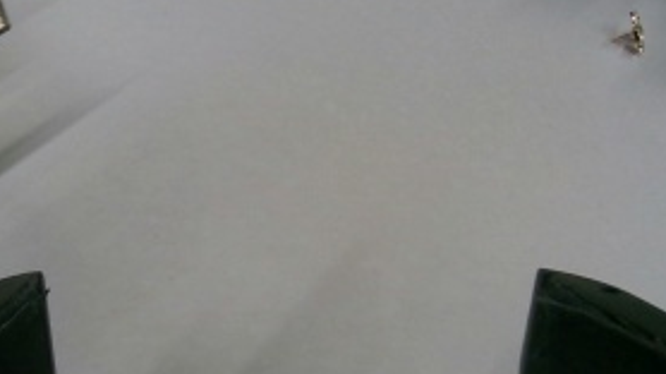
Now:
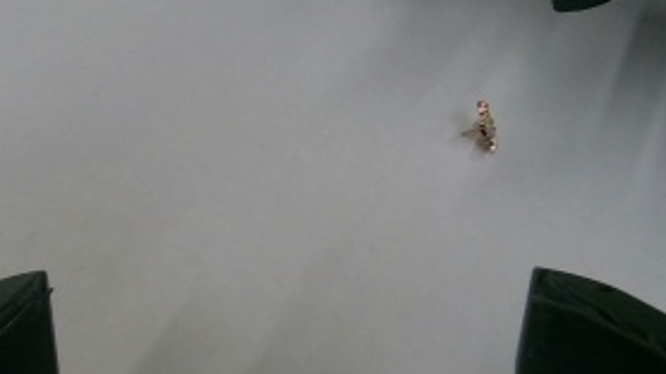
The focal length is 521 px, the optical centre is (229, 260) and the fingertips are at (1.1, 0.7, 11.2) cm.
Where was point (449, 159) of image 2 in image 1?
[597, 63]
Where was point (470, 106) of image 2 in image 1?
[622, 17]
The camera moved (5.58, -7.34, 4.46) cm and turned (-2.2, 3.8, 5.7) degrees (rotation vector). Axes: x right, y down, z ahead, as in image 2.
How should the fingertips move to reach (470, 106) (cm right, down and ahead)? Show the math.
In image 1: (622, 17)
Lens distortion: small
With the camera's turn undone = (622, 17) rotated by (2.2, -3.8, -5.7) degrees = (552, -32)
Parallax in y = -32 − 106 = -138 px
Pixels from centre = -32 − 260 = -292 px
Depth = (focal length × move down − pixels from centre × move ahead) / parallax = (521 × (-7.34) − (-292) × 4.46) / (-138) = (-3824.14 − (-1302.32)) / (-138) = -2521.82 / (-138) = 18.3 cm
Right of the camera = (x − centre x) × depth / focal length = (470 − 229) × 18.3 / 521 = 8.5 cm
Down from the camera = (y − centre y) × depth / focal length = (106 − 260) × 18.3 / 521 = -5.4 cm
From the fingertips = (right, down, depth) − fingertips = (8.5, -5.4, 18.3) − (1.1, 0.7, 11.2) = (7.4, -6.1, 7.1) cm
Between the fingers? no
